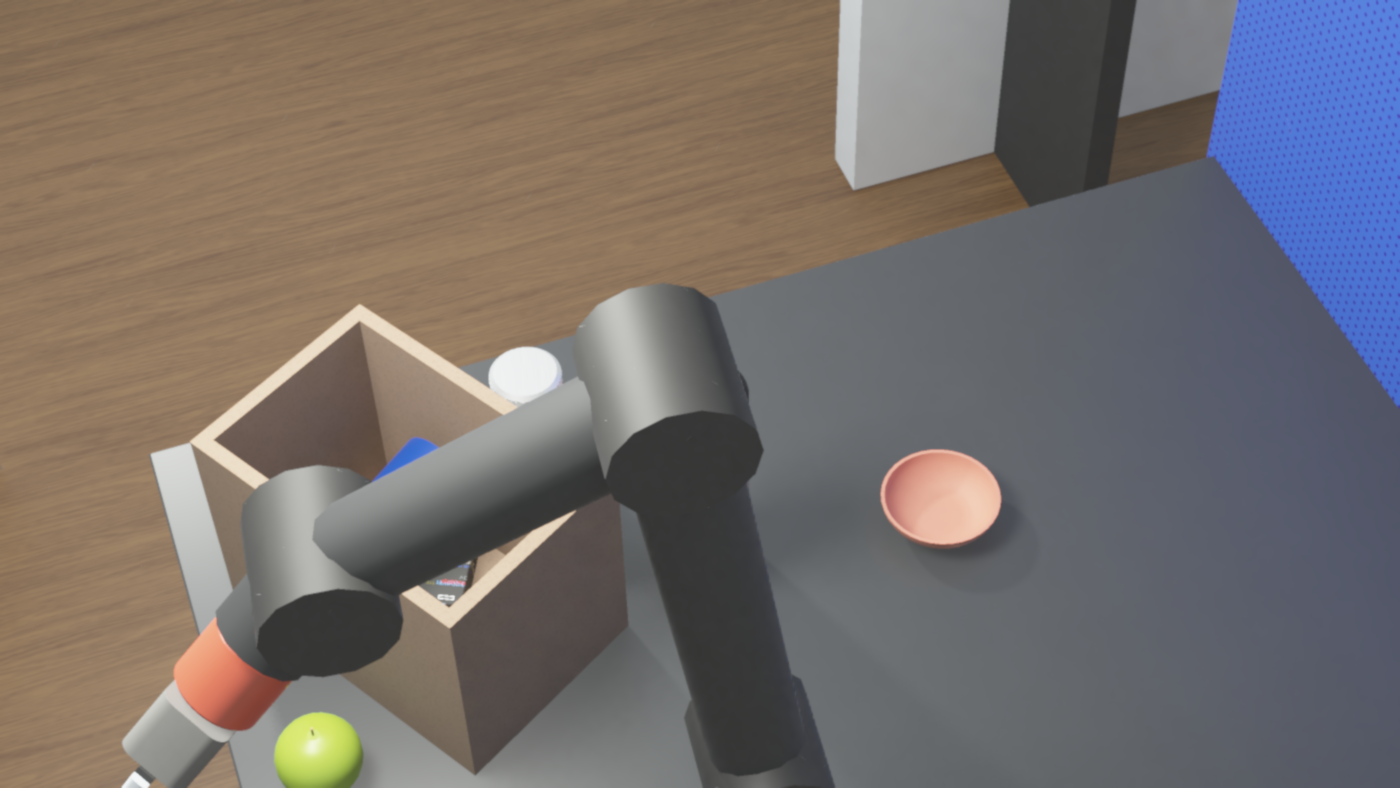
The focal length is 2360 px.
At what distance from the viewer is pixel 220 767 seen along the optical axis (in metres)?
3.115

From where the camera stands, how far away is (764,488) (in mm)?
2209

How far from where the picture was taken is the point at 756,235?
3731 mm

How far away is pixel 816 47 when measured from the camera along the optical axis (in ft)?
13.181

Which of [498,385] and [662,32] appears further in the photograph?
[662,32]

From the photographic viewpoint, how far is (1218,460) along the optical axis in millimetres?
2221

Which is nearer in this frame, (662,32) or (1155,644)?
(1155,644)

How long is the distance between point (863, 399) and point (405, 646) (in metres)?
0.564

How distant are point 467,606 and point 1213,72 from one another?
7.803 ft

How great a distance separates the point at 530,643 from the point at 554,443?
54.1 cm

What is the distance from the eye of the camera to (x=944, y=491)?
219.8 cm

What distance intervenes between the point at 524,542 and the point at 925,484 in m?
0.464

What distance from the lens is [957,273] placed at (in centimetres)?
238.3

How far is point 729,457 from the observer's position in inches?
56.52

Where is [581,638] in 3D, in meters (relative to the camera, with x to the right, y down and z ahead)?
(-0.103, 0.212, 2.046)

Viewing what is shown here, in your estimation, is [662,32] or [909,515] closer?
[909,515]

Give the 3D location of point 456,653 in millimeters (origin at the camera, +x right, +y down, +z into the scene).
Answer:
(-193, 206, 1875)

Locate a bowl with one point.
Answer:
[940, 498]
